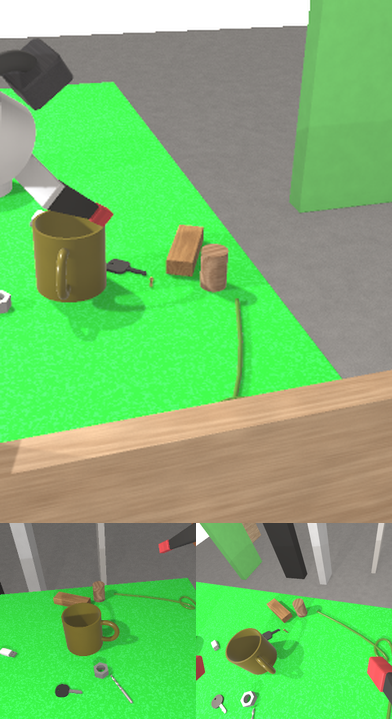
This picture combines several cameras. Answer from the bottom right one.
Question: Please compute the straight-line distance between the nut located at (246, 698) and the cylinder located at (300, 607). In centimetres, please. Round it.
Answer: Roughly 23 cm.

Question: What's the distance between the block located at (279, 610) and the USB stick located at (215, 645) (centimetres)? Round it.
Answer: roughly 21 cm

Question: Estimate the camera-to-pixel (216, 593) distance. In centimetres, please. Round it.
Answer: 60 cm, roughly.

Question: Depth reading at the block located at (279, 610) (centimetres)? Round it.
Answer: About 41 cm.

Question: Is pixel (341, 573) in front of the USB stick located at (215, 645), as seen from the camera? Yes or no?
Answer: no

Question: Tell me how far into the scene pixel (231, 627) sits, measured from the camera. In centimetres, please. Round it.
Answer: About 46 cm from the camera.

